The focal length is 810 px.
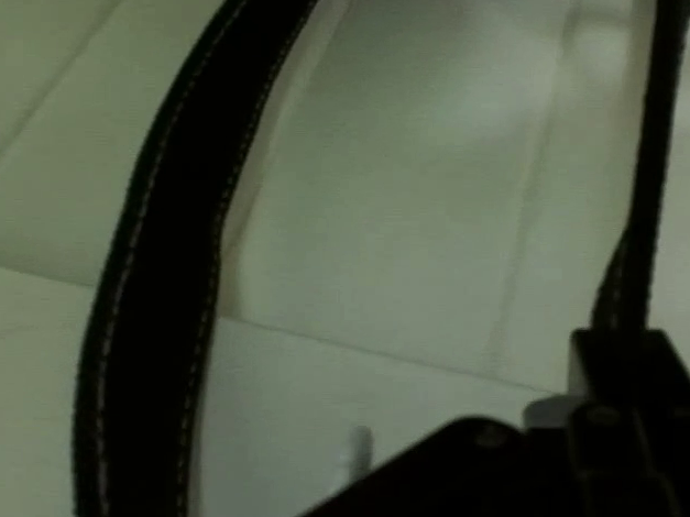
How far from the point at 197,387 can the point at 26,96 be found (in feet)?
0.470

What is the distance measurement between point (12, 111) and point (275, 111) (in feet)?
0.278

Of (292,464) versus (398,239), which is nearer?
(292,464)

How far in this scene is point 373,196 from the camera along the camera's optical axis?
0.850 feet

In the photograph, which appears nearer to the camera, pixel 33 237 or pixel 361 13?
pixel 33 237

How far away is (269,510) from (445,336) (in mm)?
73

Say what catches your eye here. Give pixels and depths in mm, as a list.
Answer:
- pale peg [346,441]: 190 mm

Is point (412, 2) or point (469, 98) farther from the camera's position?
point (412, 2)

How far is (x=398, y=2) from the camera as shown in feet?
1.033

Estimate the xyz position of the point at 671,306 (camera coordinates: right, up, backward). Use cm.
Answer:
(9.7, -1.4, -22.8)

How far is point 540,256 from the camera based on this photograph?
0.241m

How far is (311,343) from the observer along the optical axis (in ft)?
0.680

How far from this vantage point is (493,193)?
25.7 centimetres

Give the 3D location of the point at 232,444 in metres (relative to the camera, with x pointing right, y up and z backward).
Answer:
(-0.025, -0.043, -0.192)

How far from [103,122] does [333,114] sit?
0.245ft

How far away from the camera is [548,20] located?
0.306 metres

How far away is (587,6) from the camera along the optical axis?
309 mm

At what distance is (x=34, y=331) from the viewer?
21.5cm
